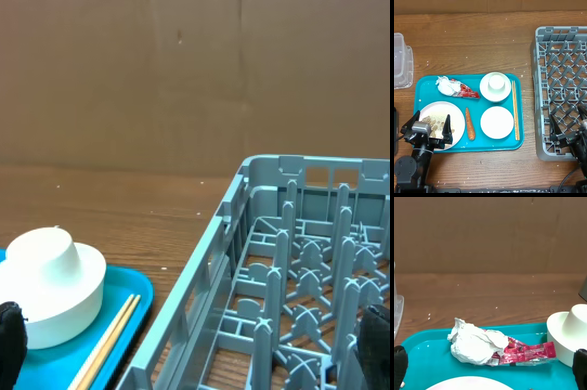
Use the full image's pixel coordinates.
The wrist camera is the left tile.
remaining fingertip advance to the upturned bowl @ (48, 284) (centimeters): 17.6
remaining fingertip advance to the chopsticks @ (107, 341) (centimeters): 15.7
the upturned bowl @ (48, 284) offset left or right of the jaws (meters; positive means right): -0.128
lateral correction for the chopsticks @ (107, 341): left
